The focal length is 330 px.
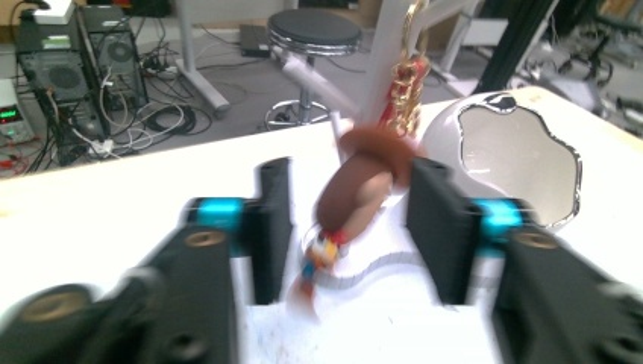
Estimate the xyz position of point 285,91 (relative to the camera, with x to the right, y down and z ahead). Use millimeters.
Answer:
(-190, -479, 1743)

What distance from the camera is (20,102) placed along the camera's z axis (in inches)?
42.90

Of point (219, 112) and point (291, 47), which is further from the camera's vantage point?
point (219, 112)

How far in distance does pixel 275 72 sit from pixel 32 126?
114.1cm

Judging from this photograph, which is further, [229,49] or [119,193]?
[229,49]

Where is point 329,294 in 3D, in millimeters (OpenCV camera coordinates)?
(6, 85, 248)

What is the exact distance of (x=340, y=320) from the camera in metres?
0.235

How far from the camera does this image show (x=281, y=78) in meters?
1.848

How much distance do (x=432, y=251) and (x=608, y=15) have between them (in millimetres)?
3635

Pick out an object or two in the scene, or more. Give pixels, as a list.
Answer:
- keychain [357,188]

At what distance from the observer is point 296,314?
233 mm

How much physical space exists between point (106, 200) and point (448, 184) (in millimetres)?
291

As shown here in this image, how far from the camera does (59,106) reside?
1103 mm

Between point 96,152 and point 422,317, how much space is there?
4.104 feet

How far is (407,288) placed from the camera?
0.862 feet

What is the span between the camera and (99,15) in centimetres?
127.6

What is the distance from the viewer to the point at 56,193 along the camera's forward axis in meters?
0.282

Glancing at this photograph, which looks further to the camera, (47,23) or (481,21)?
(481,21)
